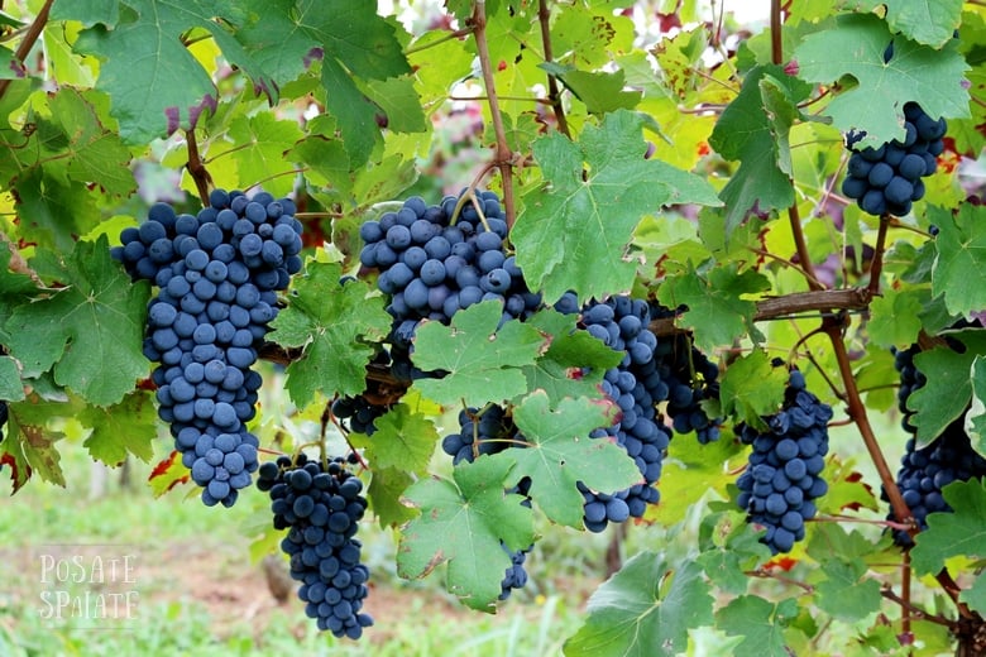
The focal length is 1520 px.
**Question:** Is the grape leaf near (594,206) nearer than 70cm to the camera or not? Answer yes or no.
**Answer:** no

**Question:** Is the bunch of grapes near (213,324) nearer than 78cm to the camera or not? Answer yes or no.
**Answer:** no

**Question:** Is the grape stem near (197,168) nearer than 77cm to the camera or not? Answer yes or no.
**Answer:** no

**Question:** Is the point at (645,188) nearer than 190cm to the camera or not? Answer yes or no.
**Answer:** yes

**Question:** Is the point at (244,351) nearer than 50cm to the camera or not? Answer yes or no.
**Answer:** no

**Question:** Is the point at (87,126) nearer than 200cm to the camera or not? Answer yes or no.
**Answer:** yes

